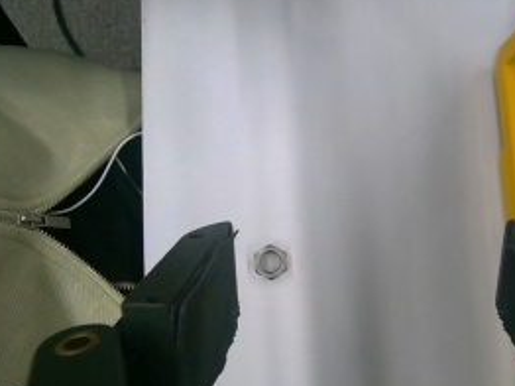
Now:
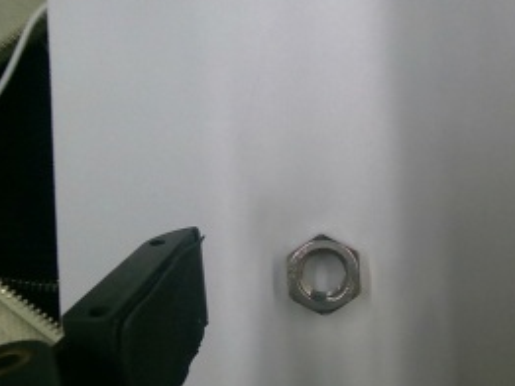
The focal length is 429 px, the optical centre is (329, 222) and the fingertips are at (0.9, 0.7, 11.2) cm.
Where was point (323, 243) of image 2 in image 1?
[270, 248]
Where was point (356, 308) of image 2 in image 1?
[285, 278]
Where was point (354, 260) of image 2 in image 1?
[284, 256]
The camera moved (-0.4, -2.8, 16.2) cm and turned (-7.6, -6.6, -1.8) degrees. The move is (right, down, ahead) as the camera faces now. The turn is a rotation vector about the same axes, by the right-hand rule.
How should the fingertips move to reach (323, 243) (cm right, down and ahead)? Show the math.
In image 1: (270, 248)
Lens distortion: small
Corrected for the turn = (270, 248) rotated by (7.6, 6.6, 1.8) degrees = (320, 190)
Parallax in y = 190 - 243 = -53 px
Pixels from centre = 190 - 222 = -32 px
Depth = (focal length × move down - pixels from centre × move ahead) / parallax = (429 × (-2.8) - (-32) × 16.2) / (-53) = (-1201.2 - (-518.4)) / (-53) = -682.8 / (-53) = 12.9 cm
Right of the camera = (x - centre x) × depth / focal length = (323 - 329) × 12.9 / 429 = -0.2 cm
Down from the camera = (y - centre y) × depth / focal length = (243 - 222) × 12.9 / 429 = 0.6 cm
Offset = (right, down, depth) - fingertips = (-0.2, 0.6, 12.9) - (0.9, 0.7, 11.2) = (-1.1, -0.1, 1.7) cm
Between the fingers? no
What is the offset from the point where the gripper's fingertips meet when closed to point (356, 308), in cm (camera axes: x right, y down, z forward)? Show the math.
In image 1: (285, 278)
Lens distortion: small
Corrected for the turn = (285, 278) rotated by (7.6, 6.6, 1.8) degrees = (334, 220)
Parallax in y = 220 - 308 = -88 px
Pixels from centre = 220 - 222 = -2 px
Depth = (focal length × move down - pixels from centre × move ahead) / parallax = (429 × (-2.8) - (-2) × 16.2) / (-88) = (-1201.2 - (-32.4)) / (-88) = -1168.8 / (-88) = 13.3 cm
Right of the camera = (x - centre x) × depth / focal length = (356 - 329) × 13.3 / 429 = 0.8 cm
Down from the camera = (y - centre y) × depth / focal length = (308 - 222) × 13.3 / 429 = 2.7 cm
Offset = (right, down, depth) - fingertips = (0.8, 2.7, 13.3) - (0.9, 0.7, 11.2) = (-0.1, 2.0, 2.1) cm
Between the fingers? no
